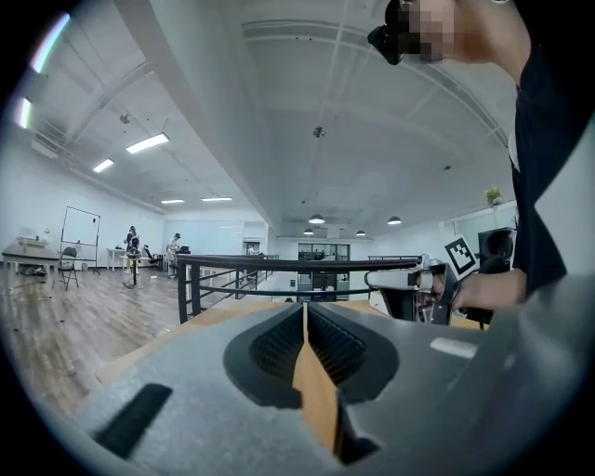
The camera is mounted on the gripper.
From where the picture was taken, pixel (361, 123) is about 230.3 cm away.
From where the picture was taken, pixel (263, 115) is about 214.3 cm away.
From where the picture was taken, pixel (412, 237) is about 528.5 cm away.
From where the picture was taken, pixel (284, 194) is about 531.9 cm away.
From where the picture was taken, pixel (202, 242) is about 495.5 cm away.
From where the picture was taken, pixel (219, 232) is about 526.1 cm away.
